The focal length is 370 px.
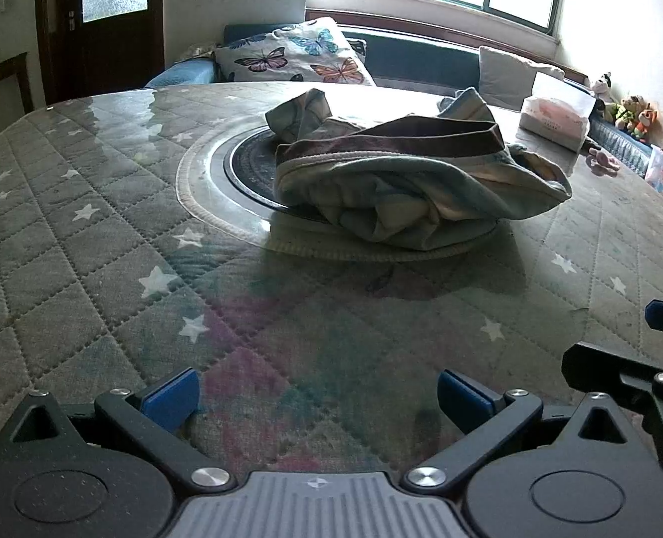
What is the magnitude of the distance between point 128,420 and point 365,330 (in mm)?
134

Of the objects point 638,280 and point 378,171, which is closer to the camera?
point 378,171

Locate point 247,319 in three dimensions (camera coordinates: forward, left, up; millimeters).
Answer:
(189, 43, -26)

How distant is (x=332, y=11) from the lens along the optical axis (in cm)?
182.8

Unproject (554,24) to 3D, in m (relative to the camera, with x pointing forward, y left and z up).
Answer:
(2.109, -1.822, 2.002)

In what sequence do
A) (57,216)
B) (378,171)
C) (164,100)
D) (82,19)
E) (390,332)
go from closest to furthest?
(390,332) → (378,171) → (57,216) → (164,100) → (82,19)

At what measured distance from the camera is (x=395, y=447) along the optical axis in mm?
142

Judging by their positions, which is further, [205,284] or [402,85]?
[402,85]

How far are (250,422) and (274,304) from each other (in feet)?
0.232

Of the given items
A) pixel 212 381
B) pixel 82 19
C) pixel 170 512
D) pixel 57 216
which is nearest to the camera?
pixel 170 512

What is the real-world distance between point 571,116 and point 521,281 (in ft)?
1.563

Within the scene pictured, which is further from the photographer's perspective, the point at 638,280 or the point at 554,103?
the point at 554,103

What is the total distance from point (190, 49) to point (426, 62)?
4.076ft

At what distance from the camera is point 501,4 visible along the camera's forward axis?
6.789 feet

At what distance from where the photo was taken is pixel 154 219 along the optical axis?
0.251 m

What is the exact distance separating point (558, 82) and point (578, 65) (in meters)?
2.456

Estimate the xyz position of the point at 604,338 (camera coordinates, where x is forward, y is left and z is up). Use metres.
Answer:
(0.198, -0.186, -0.045)

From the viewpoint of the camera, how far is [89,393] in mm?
141

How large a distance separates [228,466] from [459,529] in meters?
0.110

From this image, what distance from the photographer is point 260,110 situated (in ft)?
1.532

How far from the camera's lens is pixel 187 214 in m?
0.258

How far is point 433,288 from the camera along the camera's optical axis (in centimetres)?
22.0

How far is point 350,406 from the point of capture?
156mm
